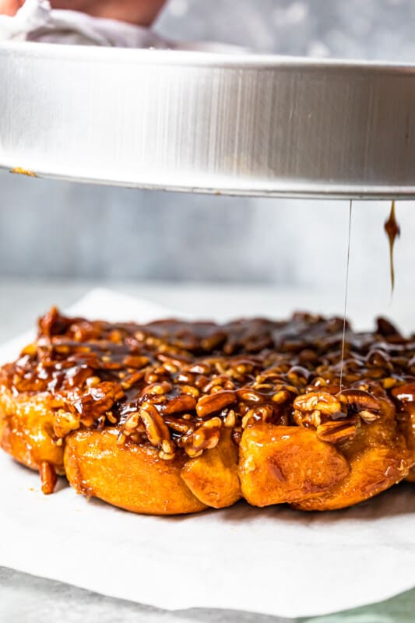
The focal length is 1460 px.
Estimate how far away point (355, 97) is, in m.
0.548
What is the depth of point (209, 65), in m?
0.547
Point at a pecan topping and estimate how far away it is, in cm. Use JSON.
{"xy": [336, 431], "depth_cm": 67.6}
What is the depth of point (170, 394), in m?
0.699
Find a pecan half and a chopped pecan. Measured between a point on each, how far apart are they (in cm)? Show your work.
Pecan half: at (153, 425), depth ≈ 67.6 cm
Chopped pecan: at (318, 403), depth ≈ 68.2 cm
Gap across the image ≈ 7.7 cm
Depth gap = 68.2 - 67.6 = 0.6 cm
Straight-line distance = √(gap across the image² + depth gap²) = √(7.7² + 0.6²) = 7.7 cm
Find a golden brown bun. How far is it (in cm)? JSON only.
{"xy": [127, 475], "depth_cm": 68.8}
